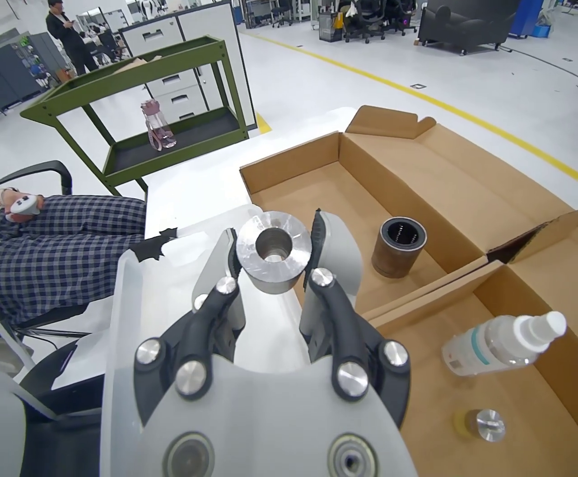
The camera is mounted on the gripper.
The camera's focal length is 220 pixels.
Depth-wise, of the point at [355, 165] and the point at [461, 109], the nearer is the point at [355, 165].
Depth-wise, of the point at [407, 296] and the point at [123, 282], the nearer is the point at [407, 296].
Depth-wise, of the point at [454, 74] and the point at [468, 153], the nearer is the point at [468, 153].
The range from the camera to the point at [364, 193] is 0.395 m.
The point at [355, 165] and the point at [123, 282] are 0.411 m apart.
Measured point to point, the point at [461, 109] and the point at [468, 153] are 1.861 m apart.
